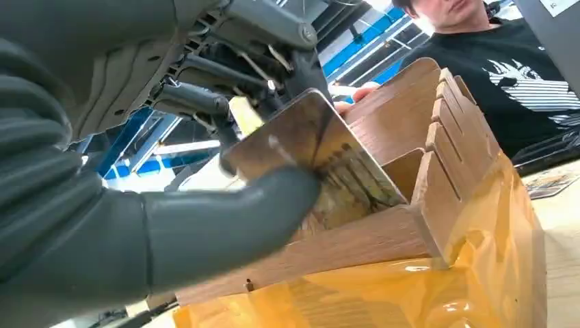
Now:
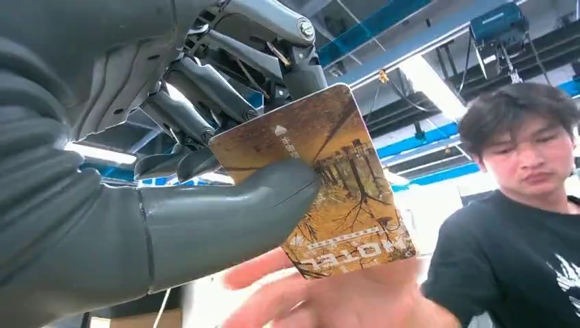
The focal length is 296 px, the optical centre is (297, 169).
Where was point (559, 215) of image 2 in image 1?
[484, 32]
